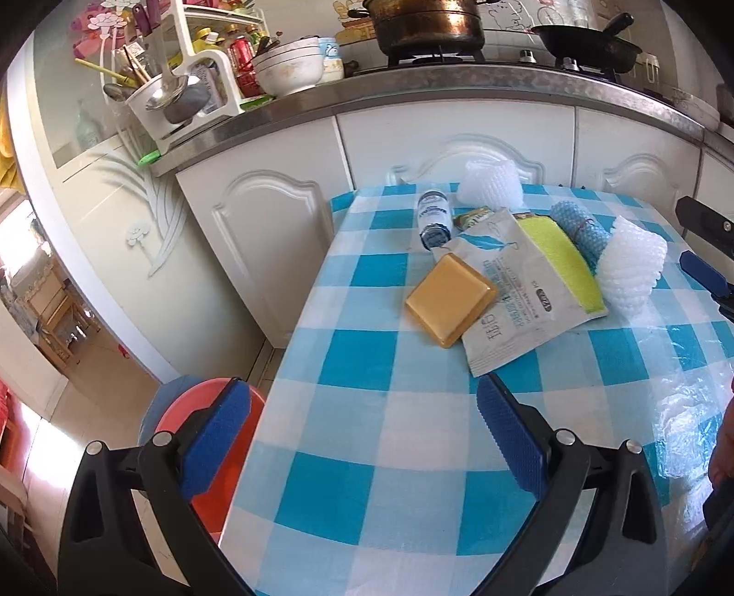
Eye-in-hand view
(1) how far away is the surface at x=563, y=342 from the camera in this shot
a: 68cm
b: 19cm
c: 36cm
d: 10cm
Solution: b
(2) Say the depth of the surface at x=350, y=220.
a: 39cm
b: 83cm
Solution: a
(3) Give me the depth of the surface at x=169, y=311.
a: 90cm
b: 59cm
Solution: b
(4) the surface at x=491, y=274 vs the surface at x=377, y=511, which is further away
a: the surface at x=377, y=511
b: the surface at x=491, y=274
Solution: b
